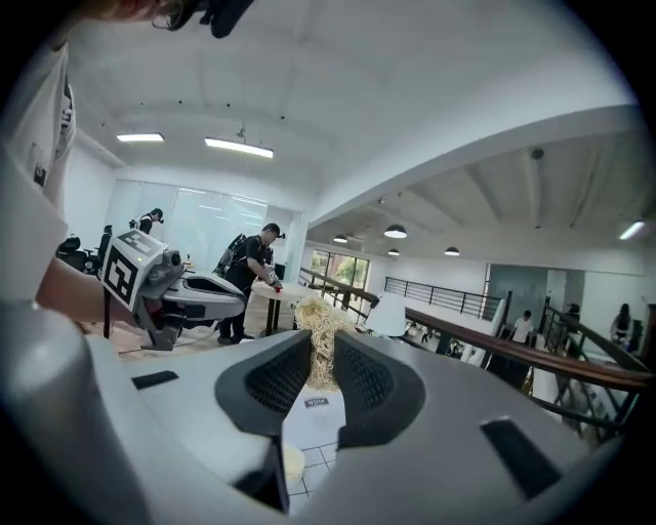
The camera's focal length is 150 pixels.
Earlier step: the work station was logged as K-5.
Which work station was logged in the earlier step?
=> The work station was logged as K-5.
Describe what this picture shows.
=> A wide-angle view from a gripper holding a pale, stringy bundle between its dark jaws, in a bright white room with people working and a railing on the right.
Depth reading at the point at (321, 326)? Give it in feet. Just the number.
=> 0.4
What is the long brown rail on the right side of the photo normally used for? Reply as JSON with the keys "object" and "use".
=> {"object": "handrail", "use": "holding on to for support and keeping people from falling over the edge"}
